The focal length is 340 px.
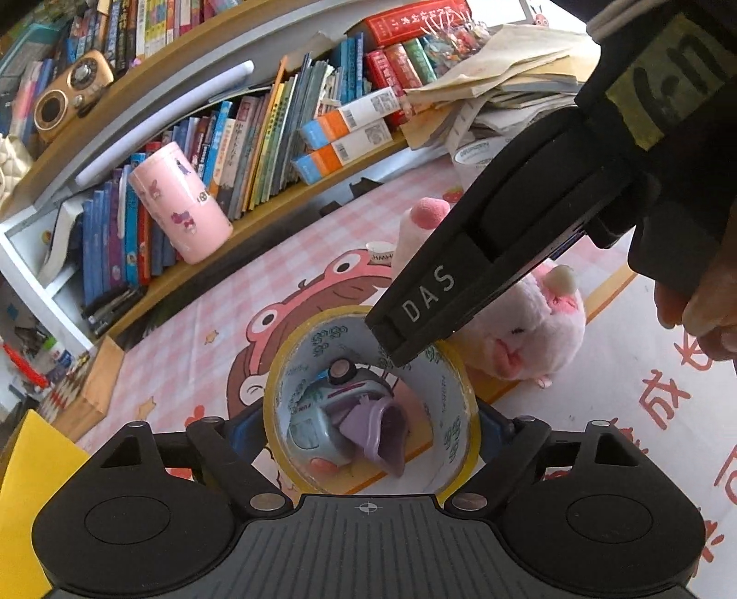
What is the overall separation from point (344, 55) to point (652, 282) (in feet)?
1.669

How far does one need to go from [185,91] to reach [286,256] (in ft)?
1.169

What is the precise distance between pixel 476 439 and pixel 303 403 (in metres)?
0.082

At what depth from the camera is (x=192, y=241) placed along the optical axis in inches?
15.76

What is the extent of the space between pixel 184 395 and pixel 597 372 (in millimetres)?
317

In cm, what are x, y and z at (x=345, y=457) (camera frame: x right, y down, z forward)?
(-1.2, 6.3, 14.7)

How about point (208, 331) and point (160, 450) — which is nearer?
point (160, 450)

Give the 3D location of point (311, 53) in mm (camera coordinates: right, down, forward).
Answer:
(-97, -431, 435)

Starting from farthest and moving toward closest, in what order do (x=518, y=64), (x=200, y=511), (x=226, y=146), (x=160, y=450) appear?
(x=226, y=146), (x=518, y=64), (x=160, y=450), (x=200, y=511)

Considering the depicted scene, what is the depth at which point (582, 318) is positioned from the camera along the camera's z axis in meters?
0.132

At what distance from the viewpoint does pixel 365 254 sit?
0.318 metres

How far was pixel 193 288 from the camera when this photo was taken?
0.477m

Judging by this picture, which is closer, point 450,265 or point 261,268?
point 450,265

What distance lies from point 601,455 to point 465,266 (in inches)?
2.58

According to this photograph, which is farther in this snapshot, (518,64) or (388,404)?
(518,64)

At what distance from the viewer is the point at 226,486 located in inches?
2.47

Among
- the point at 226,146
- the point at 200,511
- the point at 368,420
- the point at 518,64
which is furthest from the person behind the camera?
the point at 226,146

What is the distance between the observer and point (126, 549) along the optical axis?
0.124 feet

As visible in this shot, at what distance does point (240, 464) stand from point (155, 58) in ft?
1.564

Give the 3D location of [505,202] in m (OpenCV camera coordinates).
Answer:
(0.029, -0.025, 0.068)

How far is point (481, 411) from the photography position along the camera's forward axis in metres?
0.113

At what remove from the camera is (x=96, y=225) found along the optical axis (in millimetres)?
402

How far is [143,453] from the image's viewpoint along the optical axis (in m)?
0.068
